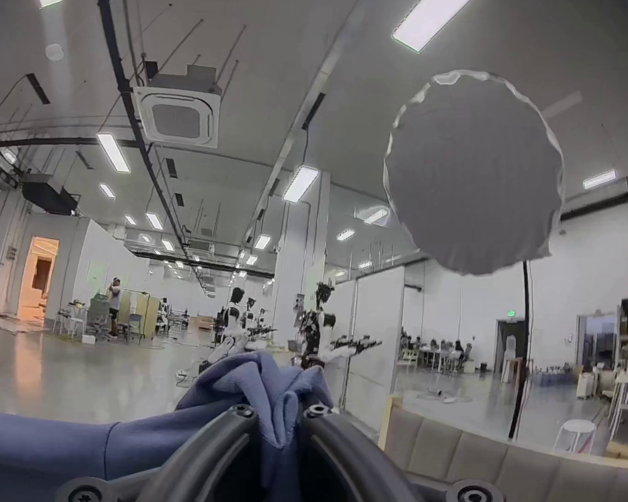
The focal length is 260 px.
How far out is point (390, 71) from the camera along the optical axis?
3.86 m

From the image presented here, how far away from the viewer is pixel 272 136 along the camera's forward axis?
582.9 cm

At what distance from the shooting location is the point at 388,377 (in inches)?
91.60

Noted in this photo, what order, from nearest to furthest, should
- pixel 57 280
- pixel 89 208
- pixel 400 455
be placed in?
pixel 400 455 → pixel 57 280 → pixel 89 208

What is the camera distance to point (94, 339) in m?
4.07

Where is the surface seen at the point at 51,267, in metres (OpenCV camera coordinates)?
(-6.778, 0.149, 4.452)

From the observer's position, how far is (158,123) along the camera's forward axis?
2.73m

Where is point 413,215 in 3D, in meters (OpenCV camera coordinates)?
(0.464, -0.174, 1.171)

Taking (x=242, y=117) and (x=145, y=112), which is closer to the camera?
(x=145, y=112)

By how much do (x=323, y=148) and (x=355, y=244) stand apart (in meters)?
4.15

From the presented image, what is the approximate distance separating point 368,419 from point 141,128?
18.199ft

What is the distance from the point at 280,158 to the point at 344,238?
4.76 metres

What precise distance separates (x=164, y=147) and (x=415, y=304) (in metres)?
10.74

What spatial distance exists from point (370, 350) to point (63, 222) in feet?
26.12

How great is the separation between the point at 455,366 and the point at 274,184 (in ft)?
29.26

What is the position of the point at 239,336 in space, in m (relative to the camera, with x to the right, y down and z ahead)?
(-1.074, 1.235, 3.543)

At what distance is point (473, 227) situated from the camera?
36.78 inches

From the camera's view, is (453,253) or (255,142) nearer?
(453,253)

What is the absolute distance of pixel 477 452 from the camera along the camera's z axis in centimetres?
45.6

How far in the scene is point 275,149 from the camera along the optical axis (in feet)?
20.62

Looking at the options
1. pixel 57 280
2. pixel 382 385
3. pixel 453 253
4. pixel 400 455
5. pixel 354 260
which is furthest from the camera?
pixel 354 260

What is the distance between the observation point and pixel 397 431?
0.74 meters

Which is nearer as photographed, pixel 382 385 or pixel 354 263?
pixel 382 385
